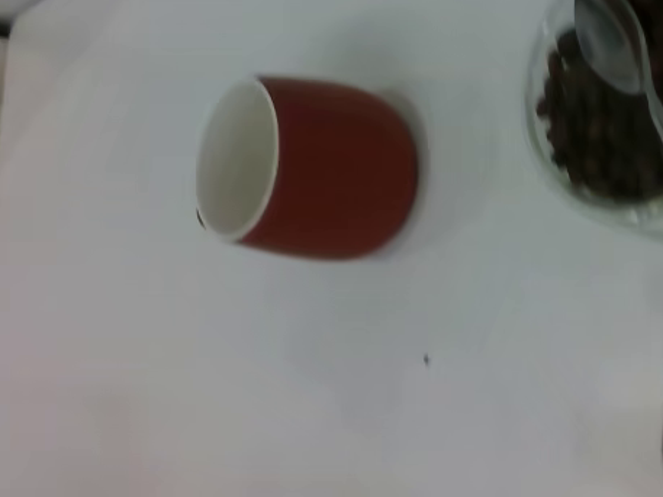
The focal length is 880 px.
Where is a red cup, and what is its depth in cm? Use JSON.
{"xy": [306, 170], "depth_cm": 40.4}
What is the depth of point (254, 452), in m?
0.54
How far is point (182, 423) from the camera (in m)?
0.60
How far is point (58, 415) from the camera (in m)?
0.76
